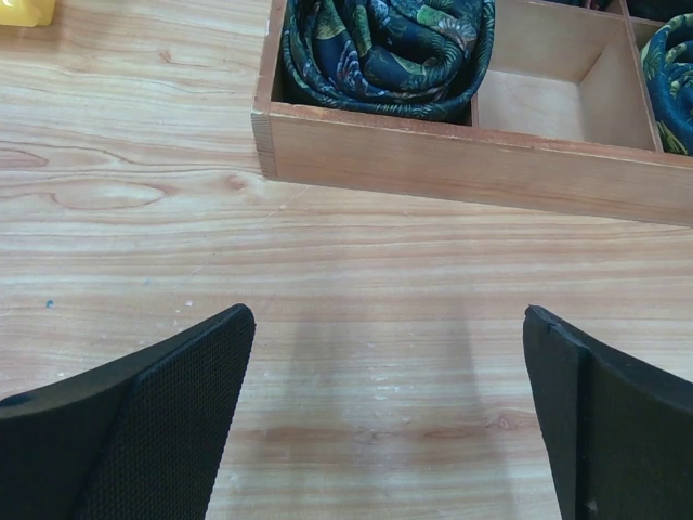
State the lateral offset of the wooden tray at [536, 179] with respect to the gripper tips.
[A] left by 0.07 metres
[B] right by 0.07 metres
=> B
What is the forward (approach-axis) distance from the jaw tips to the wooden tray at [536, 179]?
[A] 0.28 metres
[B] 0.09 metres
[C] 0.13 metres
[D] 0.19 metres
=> B
